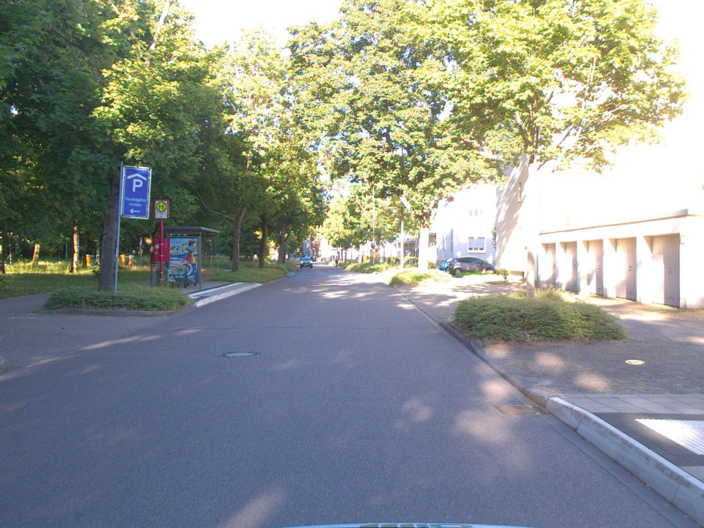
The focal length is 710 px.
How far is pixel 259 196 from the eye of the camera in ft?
138

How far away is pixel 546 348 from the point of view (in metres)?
12.1

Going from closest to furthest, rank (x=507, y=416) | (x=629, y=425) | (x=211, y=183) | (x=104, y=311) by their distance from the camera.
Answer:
(x=629, y=425), (x=507, y=416), (x=104, y=311), (x=211, y=183)

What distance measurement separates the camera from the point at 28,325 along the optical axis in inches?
635

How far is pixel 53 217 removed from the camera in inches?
962

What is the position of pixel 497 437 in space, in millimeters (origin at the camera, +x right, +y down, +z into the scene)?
(1373, 1555, 6638)

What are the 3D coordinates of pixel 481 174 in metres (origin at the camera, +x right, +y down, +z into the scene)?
(6.24, -4.14, 34.06)

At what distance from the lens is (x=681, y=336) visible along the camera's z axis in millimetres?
12944

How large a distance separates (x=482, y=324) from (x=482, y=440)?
22.2ft

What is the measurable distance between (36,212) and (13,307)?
10880mm

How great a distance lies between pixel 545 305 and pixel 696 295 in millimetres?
7171

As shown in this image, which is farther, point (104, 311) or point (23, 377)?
point (104, 311)

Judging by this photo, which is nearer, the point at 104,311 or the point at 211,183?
the point at 104,311

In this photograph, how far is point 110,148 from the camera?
819 inches

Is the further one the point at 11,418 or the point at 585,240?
the point at 585,240

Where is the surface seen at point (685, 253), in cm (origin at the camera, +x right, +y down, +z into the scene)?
(867, -26, 1815)

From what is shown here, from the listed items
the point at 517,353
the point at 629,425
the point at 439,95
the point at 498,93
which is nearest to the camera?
the point at 629,425

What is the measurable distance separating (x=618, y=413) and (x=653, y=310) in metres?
12.5

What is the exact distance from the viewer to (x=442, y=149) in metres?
39.1

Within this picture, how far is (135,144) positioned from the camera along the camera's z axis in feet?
62.8

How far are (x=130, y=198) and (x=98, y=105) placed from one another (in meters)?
2.67

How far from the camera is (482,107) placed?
50.2 ft

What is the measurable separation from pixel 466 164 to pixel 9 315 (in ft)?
71.6
